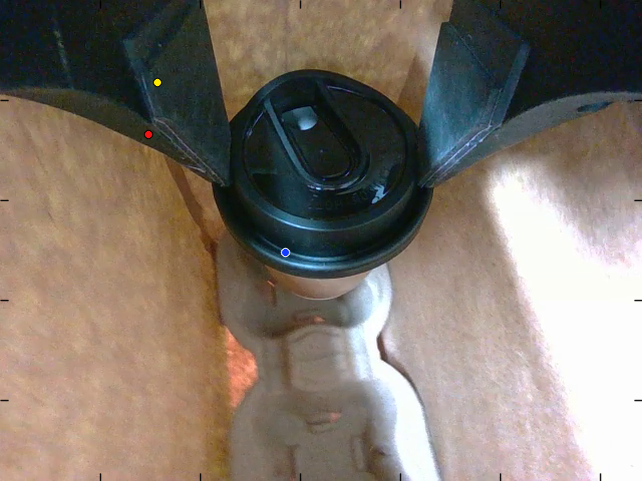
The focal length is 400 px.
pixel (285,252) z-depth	5.6 inches.
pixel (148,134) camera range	3.6 inches.
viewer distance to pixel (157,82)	3.1 inches.
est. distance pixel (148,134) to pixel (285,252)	2.5 inches.
